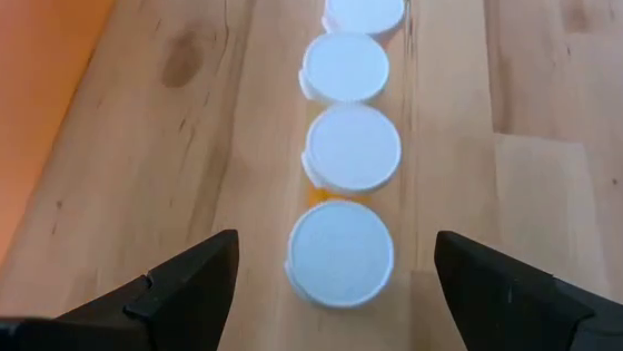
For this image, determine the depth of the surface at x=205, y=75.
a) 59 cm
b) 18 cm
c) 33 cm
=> b
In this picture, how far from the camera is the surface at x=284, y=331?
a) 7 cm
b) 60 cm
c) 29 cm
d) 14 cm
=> d
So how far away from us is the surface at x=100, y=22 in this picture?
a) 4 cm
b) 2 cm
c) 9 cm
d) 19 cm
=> d
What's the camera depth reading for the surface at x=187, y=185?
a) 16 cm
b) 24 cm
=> a
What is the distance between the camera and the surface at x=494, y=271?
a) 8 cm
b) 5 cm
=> a
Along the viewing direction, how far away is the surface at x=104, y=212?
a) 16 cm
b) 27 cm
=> a
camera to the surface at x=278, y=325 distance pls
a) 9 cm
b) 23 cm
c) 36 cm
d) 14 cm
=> d
